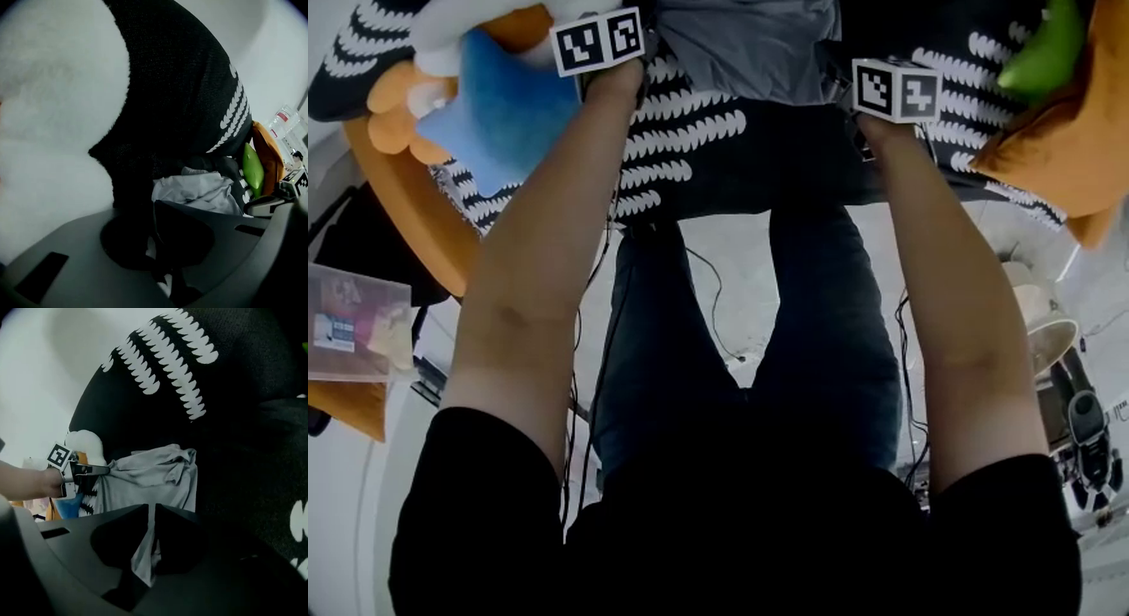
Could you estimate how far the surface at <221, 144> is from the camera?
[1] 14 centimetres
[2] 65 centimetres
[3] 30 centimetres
3

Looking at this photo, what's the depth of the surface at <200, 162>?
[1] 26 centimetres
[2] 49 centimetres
1

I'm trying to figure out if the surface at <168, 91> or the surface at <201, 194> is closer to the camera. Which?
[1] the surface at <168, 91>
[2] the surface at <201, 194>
1

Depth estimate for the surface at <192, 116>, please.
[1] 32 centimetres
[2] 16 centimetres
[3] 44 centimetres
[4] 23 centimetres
2

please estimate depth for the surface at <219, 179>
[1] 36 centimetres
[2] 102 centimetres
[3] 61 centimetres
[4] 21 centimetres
4

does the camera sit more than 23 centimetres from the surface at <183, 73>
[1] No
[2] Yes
1

